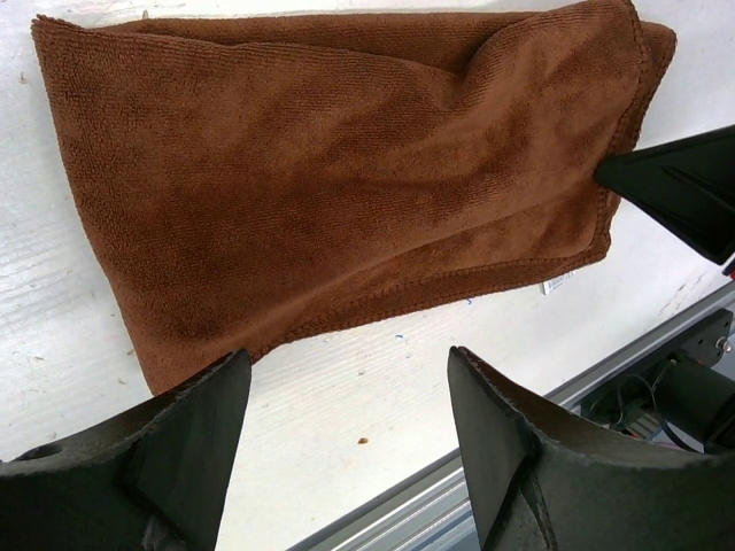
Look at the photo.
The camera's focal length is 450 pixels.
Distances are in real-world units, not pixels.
How much distance lies between the spot at pixel (240, 237) and the spot at pixel (686, 502), point to point?
Roughly 17.0 cm in a straight line.
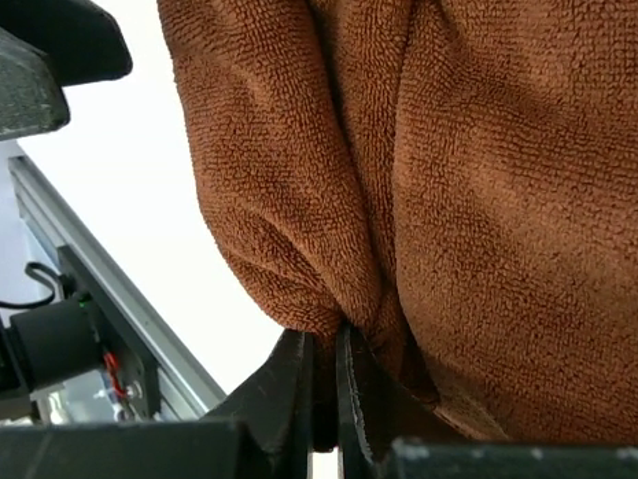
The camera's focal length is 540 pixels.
How much distance lies between the spot at pixel (55, 184) and the spot at pixel (611, 166), point to point?
Roughly 50.6 cm in a straight line.
